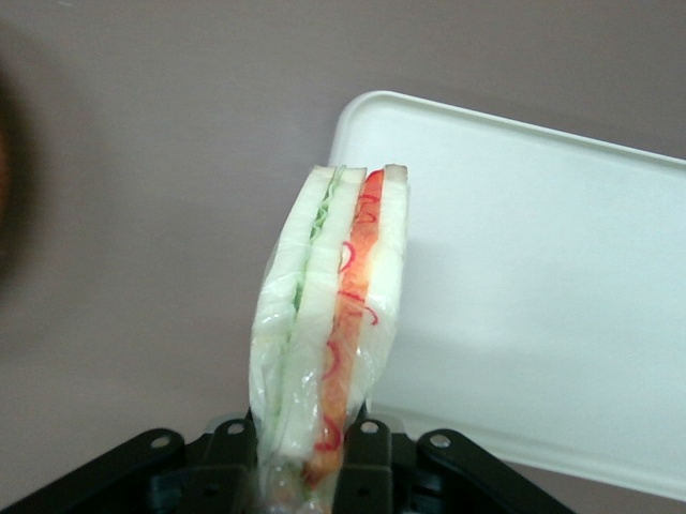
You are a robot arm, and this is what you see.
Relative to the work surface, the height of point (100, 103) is 0.0 cm.
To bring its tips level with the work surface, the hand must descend 18.0 cm.
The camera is 34.0 cm above the work surface.
